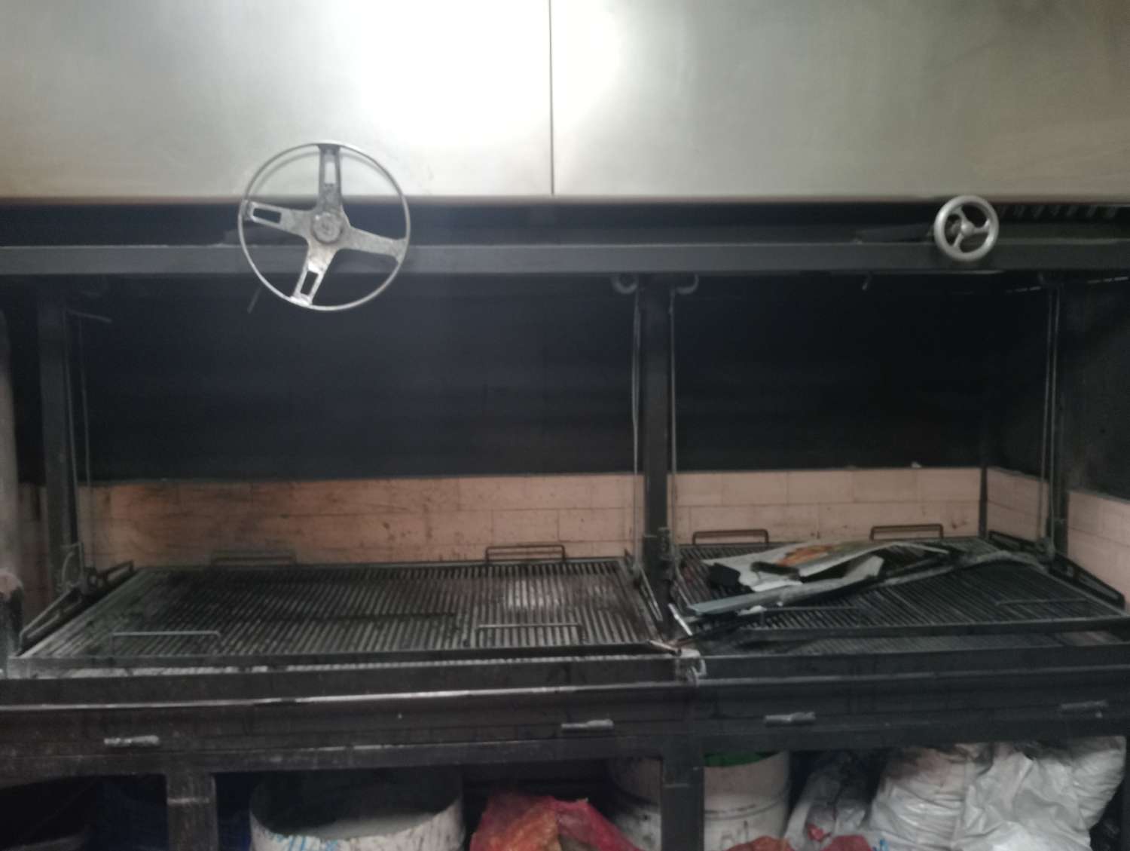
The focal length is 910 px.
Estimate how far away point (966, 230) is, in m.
2.54
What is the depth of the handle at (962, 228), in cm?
257.0
